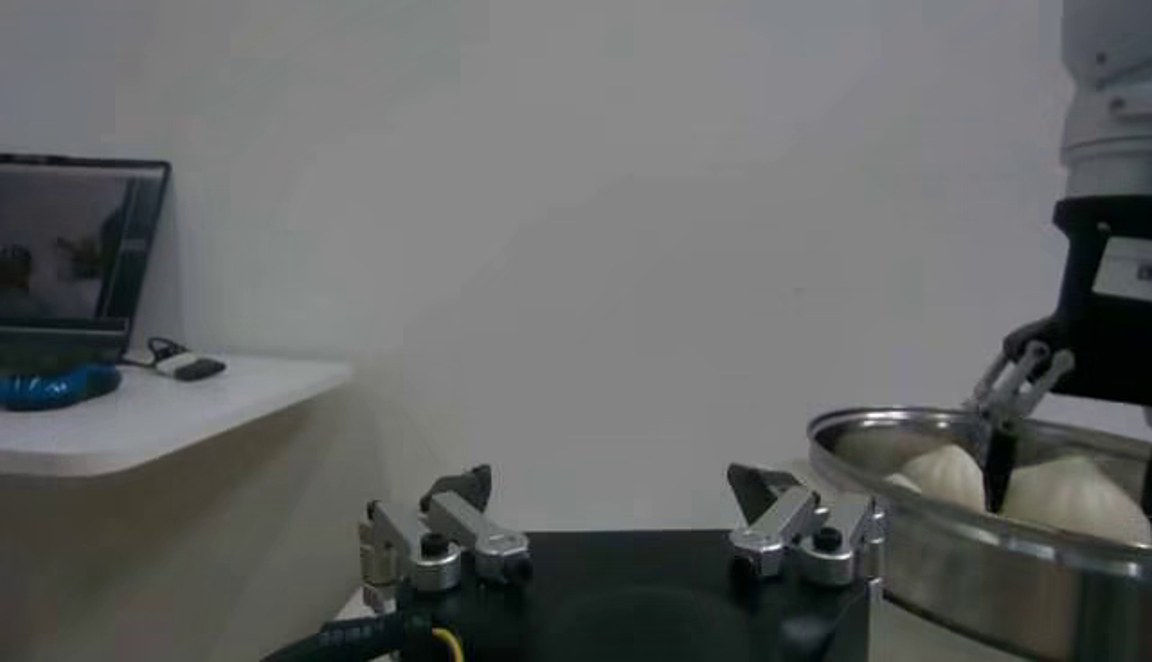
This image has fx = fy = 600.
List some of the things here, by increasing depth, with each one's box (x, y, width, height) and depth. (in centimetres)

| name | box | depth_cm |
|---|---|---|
| stainless steel pot | [808, 408, 344, 254] | 30.2 |
| blue object | [0, 363, 121, 49] | 50.9 |
| small black device | [121, 336, 106, 45] | 65.3 |
| small black device | [0, 155, 171, 219] | 73.9 |

